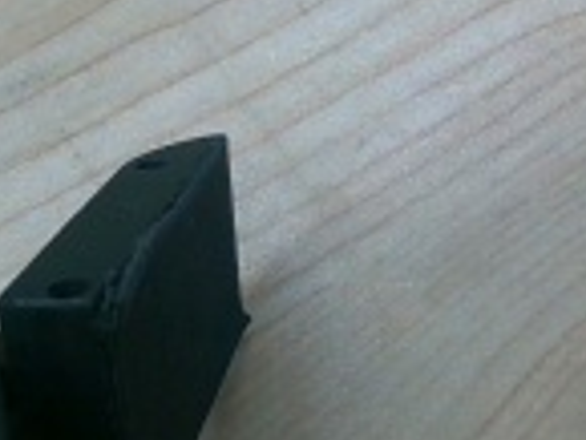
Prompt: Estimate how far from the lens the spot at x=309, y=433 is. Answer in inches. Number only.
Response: 4.0

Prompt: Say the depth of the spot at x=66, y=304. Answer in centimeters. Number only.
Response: 6.7

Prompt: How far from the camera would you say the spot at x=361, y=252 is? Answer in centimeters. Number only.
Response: 11.1

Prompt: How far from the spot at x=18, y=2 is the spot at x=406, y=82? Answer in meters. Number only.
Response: 0.059

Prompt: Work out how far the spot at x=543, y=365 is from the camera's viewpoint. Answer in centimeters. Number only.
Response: 10.1

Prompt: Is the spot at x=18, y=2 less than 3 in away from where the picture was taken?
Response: No.

